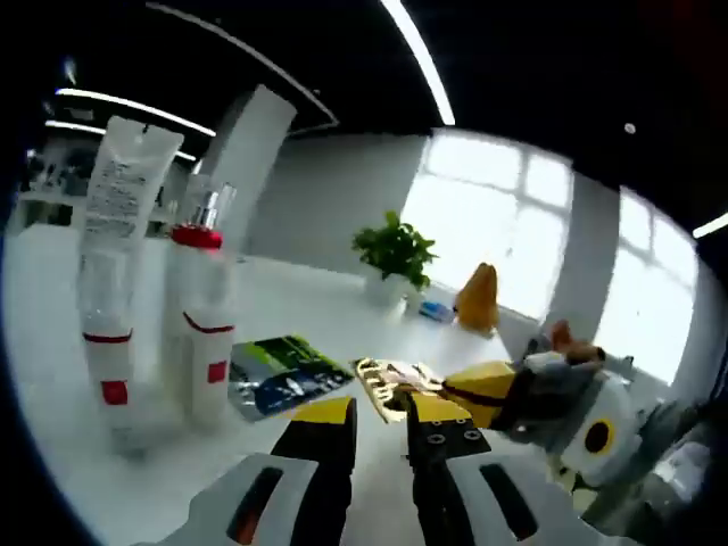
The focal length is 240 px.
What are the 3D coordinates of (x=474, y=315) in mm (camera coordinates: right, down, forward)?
(513, 149, 1175)

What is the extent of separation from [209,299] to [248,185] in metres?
2.94

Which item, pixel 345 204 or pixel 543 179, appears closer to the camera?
pixel 543 179

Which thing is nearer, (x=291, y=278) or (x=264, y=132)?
(x=291, y=278)

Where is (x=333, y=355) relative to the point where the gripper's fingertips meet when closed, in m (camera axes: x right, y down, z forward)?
(-0.058, 0.047, 0.207)

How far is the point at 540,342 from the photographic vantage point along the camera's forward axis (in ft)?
5.77

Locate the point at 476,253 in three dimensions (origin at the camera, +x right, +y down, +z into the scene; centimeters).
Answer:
(99.8, -33.7, 225.3)

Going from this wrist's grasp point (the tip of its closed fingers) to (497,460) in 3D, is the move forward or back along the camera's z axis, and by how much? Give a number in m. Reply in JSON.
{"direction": "back", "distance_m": 0.071}

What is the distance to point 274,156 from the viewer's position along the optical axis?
2526mm

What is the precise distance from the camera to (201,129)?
2.64m

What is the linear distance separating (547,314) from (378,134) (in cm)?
286.4

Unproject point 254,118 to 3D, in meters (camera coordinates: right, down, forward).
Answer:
(-1.423, -1.961, 2.040)

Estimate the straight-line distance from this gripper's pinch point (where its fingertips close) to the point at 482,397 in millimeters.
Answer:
80

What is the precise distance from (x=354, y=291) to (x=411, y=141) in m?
2.38

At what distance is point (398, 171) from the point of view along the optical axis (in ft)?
8.40

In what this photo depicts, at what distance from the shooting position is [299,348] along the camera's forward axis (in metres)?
0.31

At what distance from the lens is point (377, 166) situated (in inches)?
104.81

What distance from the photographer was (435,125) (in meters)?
2.41

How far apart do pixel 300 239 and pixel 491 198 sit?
2.34 metres

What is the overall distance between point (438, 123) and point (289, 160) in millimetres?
2275

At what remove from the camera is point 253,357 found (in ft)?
0.77

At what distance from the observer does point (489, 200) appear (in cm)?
219.7

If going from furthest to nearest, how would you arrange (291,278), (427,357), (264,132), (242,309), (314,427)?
(264,132) > (291,278) > (427,357) > (242,309) > (314,427)

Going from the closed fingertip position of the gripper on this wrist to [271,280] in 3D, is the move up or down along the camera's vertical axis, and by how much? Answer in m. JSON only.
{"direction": "up", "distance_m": 0.069}

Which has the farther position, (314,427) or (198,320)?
(198,320)

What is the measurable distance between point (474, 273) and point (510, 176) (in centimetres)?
166.1

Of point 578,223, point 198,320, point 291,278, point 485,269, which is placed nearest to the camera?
point 198,320
